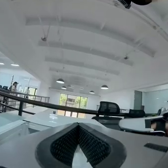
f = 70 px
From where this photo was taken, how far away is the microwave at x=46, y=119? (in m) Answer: 0.35 m
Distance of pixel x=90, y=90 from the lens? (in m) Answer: 6.24 m
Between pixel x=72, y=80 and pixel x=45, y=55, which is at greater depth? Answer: pixel x=72, y=80
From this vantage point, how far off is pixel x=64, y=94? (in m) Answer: 5.79 m
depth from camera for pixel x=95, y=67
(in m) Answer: 4.91 m
